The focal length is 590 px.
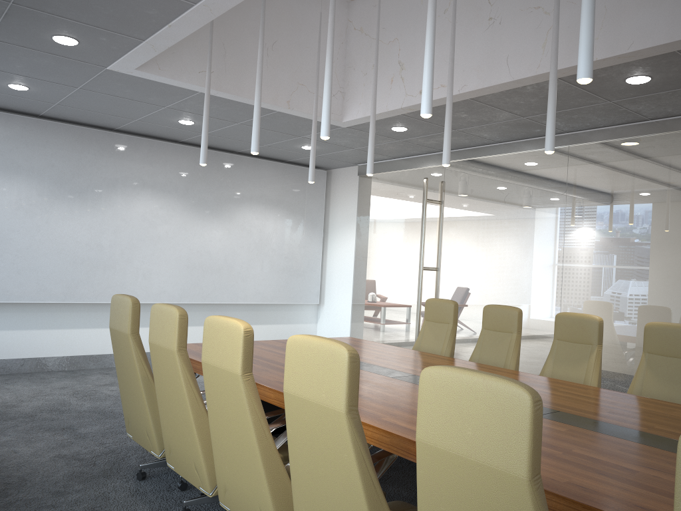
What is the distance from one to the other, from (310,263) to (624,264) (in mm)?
5572

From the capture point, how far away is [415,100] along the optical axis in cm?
637

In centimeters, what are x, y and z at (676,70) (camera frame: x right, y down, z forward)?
(283, -155, 496)

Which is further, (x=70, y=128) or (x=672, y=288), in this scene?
(x=70, y=128)

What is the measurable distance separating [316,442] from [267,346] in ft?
10.7

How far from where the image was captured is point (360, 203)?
10345mm

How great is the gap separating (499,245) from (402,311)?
2068 millimetres

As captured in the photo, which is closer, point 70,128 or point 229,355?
point 229,355

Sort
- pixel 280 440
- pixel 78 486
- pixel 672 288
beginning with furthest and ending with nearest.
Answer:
pixel 672 288 > pixel 78 486 > pixel 280 440

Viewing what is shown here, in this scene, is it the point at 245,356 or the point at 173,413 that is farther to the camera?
the point at 173,413

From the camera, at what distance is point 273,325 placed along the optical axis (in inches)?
416

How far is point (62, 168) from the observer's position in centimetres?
811

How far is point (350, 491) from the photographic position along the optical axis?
233cm

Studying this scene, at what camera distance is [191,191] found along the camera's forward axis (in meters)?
9.30

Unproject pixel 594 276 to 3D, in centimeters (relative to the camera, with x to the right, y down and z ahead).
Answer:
(299, 25, 696)

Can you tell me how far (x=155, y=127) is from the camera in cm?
832

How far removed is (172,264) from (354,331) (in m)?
3.29

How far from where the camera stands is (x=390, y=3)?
22.2ft

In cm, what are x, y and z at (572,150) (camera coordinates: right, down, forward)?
(286, -129, 726)

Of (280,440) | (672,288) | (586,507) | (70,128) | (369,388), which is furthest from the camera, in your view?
(70,128)

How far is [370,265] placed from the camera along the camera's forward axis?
1005 centimetres

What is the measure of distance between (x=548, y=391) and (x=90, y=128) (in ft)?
23.8

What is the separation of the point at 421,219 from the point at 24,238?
5.63 m
